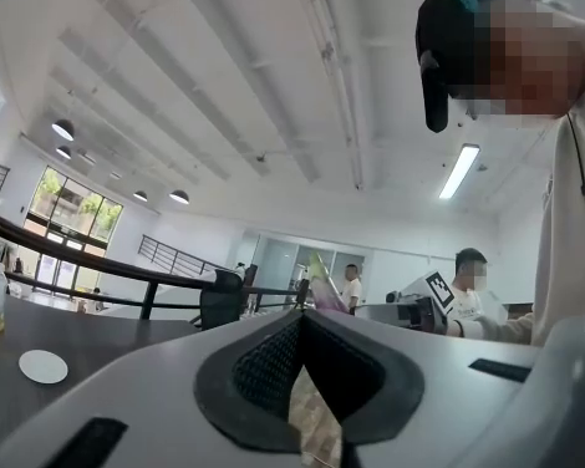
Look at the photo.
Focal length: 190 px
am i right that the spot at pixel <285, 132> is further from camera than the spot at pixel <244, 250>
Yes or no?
No.
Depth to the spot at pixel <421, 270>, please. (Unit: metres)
2.97 m.
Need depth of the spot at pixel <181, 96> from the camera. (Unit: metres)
2.76 m.
